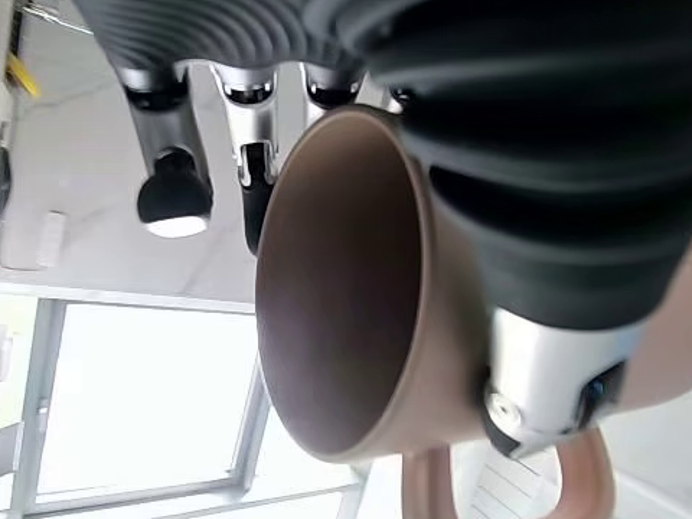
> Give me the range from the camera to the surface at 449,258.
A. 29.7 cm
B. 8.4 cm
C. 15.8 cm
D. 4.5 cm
B. 8.4 cm
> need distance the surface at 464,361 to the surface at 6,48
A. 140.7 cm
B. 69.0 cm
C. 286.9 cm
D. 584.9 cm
A. 140.7 cm
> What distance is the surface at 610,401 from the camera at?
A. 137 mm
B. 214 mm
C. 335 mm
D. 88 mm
D. 88 mm
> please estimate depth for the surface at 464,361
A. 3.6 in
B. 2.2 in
A. 3.6 in
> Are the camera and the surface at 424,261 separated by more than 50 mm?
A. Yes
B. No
A. Yes
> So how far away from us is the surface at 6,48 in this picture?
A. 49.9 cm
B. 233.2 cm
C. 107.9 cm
C. 107.9 cm
